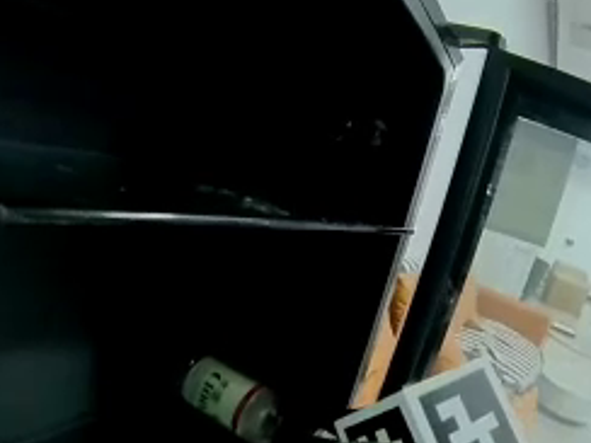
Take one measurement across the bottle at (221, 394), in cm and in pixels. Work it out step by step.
True span: about 11.5 cm
Edge pixels: (187, 375), (278, 427)
Apparent span = sqrt((278 - 187)^2 + (427 - 375)^2) = 105 px
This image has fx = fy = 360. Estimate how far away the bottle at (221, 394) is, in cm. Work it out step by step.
Distance = focal length * true span / apparent span = 360 * 11.5 / 105 = 39.4 cm
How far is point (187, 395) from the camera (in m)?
0.375
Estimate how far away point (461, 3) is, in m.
1.066
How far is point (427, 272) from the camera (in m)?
0.324
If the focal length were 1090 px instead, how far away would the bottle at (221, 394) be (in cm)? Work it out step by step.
Distance = focal length * true span / apparent span = 1090 * 11.5 / 105 = 119.4 cm
